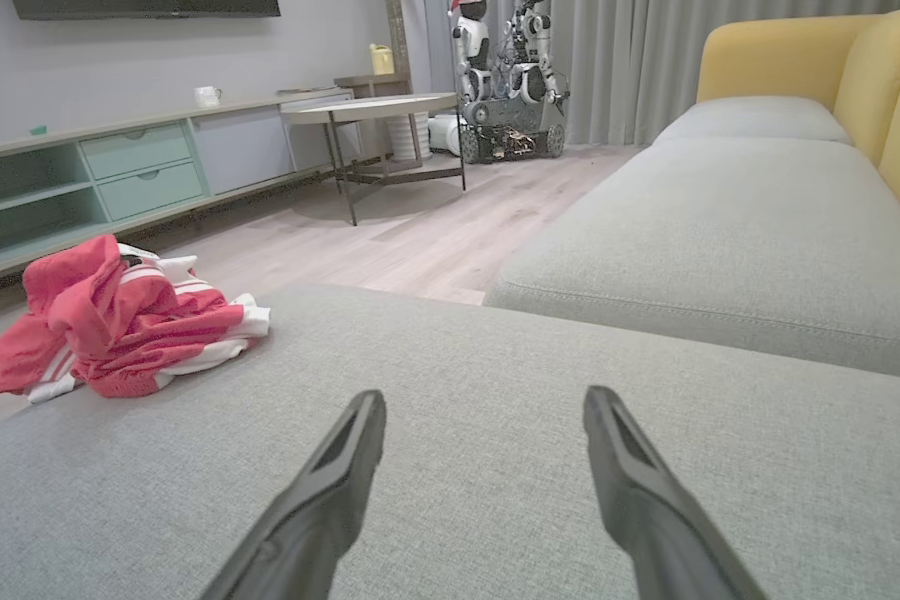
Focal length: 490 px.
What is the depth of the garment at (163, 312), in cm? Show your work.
True size ≈ 20.9 cm
Edges: (16, 322), (260, 307)
Size in the image = sqrt((260 - 16)^2 + (322 - 307)^2) = 244 px
Distance from the camera = focal length * true size / size in the image = 490 * 20.9 / 244 = 42.0 cm
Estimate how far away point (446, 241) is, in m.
1.892
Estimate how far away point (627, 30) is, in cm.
320.0
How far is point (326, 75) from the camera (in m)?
3.025
